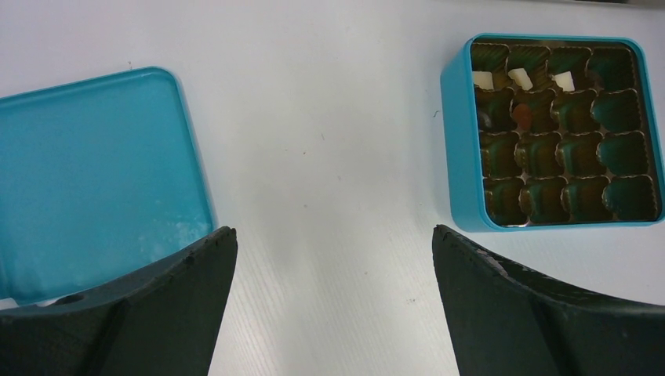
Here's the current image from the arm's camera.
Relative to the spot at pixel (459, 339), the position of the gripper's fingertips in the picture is higher.
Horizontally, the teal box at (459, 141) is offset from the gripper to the right.
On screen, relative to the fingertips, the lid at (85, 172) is higher.
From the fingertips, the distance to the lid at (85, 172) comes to 28.4 centimeters.
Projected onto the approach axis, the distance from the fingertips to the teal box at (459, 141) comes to 15.7 centimeters.
